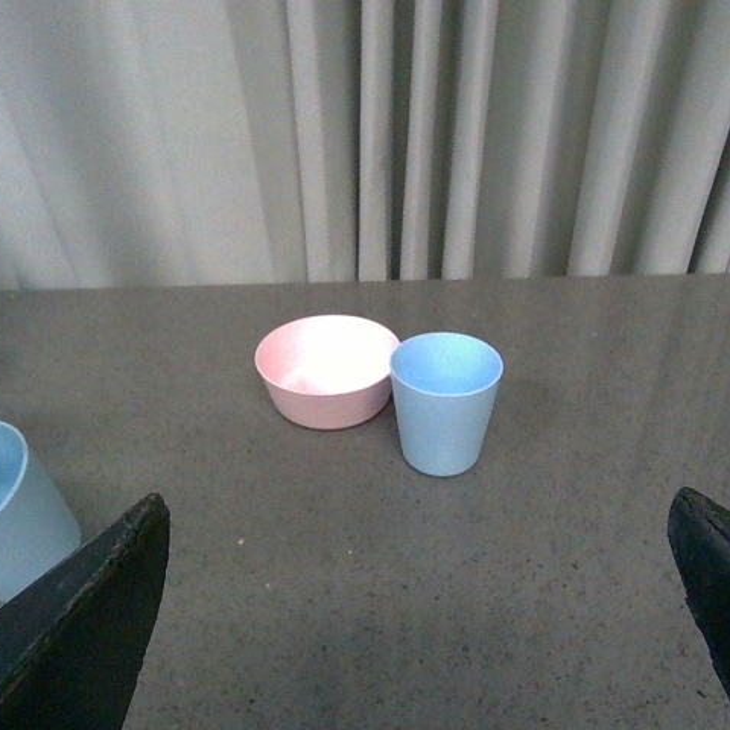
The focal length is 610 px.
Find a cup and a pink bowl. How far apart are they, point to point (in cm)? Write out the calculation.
Cup: at (446, 373), depth ≈ 45.6 cm
Pink bowl: at (324, 365), depth ≈ 55.0 cm
Difference in the image plane ≈ 9.8 cm
Depth difference = 55.0 − 45.6 = 9.4 cm
Total distance = √(difference in the image plane² + depth difference²) = √(9.8² + 9.4²) = 13.6 cm
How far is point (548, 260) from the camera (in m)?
0.74
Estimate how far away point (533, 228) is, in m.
0.69
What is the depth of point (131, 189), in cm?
67.0
